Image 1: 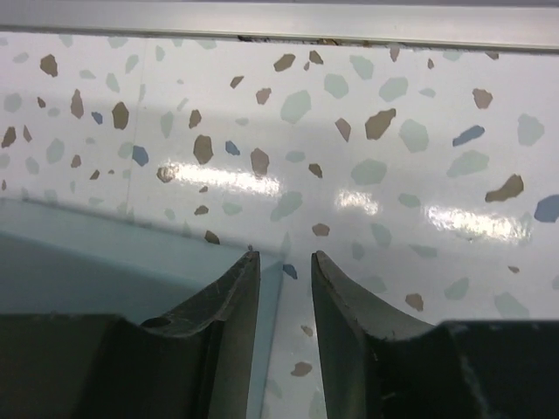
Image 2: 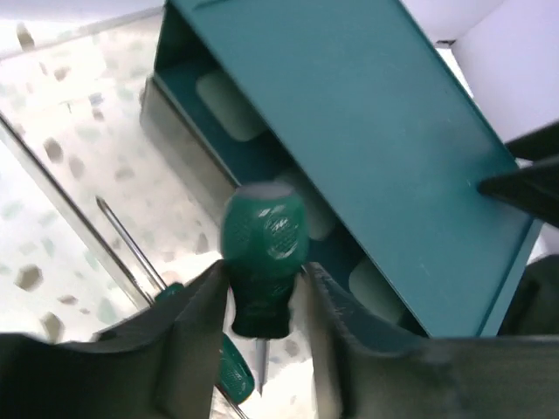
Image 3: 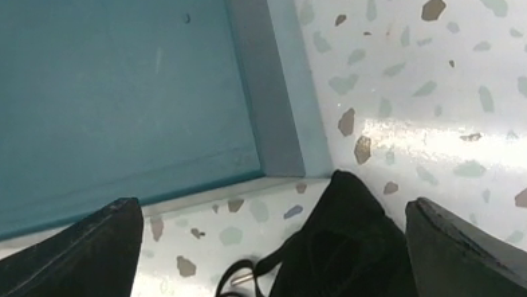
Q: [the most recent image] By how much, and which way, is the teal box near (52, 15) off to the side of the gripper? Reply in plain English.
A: Centering the tool tip on the teal box near (52, 15) calls for a sideways translation of 4.7 in to the left.
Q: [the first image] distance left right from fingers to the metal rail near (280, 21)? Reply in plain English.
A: In the left-right direction, the metal rail near (280, 21) is displaced from the claw by 0.1 in to the left.
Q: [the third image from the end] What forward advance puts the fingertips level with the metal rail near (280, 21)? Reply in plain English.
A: Counting only the direction the gripper points, the metal rail near (280, 21) is ahead of the jaw tips by 5.8 in.
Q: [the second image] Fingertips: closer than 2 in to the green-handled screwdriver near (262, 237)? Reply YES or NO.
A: YES
